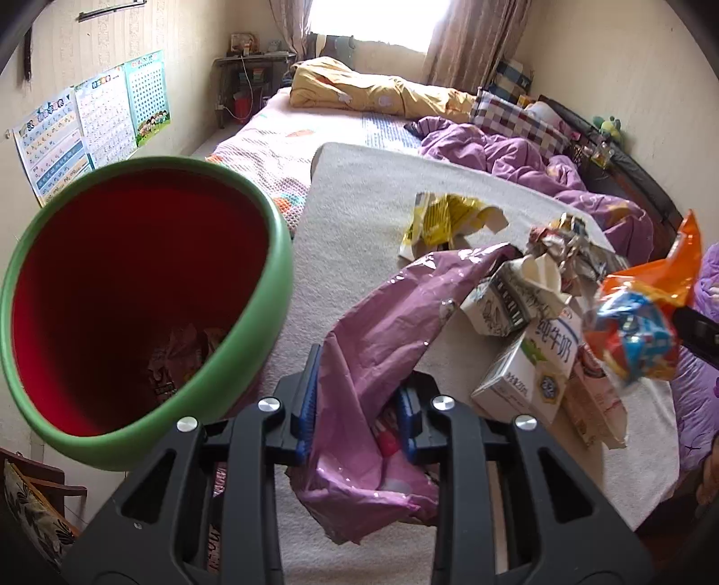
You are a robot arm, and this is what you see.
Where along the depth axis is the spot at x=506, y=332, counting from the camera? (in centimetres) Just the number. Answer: 18.0
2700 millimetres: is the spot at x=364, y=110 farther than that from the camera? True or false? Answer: False
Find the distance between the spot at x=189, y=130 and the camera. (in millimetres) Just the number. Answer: 1669
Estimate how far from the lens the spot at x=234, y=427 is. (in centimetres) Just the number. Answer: 6.5
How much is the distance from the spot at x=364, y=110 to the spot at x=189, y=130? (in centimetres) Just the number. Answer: 142.0
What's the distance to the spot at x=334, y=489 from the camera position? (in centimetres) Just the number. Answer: 7.3
